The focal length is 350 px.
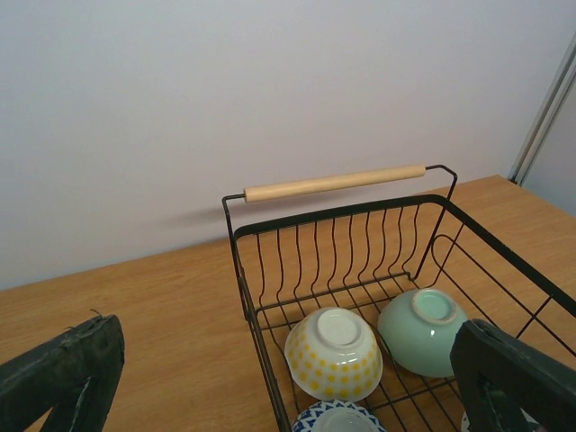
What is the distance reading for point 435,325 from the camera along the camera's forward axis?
411mm

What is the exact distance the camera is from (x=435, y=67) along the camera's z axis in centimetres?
61.0

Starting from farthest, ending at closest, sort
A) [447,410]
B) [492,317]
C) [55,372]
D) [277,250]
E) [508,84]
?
[508,84]
[277,250]
[492,317]
[447,410]
[55,372]

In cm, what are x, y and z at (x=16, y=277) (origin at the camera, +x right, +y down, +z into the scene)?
(-41.9, 10.0, 54.4)

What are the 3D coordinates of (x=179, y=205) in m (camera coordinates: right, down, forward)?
(-0.173, -0.013, 0.579)

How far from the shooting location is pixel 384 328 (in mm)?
453

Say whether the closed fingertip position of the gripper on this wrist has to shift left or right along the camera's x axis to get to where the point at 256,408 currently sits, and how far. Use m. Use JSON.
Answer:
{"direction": "left", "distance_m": 0.034}

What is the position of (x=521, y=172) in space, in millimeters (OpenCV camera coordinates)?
(588, -102, 868)

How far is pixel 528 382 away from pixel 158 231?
0.587 meters

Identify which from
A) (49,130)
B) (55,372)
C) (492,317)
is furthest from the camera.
(492,317)

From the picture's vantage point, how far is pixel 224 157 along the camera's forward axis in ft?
1.833

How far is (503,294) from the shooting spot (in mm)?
553

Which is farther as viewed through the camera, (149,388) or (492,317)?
(492,317)

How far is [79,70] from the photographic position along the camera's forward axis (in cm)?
41.7

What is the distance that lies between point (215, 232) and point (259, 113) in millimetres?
230

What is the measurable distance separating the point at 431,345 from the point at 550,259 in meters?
0.384

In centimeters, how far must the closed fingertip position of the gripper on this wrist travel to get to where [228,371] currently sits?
38.8

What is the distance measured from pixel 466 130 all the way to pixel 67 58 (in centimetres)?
71.5

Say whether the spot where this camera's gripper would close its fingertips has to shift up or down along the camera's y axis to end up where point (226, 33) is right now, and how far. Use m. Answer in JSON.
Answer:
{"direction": "up", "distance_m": 0.267}

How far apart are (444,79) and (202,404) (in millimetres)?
644

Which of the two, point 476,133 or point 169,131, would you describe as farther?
point 476,133

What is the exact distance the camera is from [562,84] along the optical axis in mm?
740

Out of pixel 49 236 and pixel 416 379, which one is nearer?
pixel 416 379

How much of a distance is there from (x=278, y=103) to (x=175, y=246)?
0.304 m

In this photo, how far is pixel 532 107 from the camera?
77.3 centimetres

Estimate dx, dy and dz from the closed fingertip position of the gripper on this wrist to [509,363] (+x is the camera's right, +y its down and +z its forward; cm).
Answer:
(4.5, -0.3, -2.5)

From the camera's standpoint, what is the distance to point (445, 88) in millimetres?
648
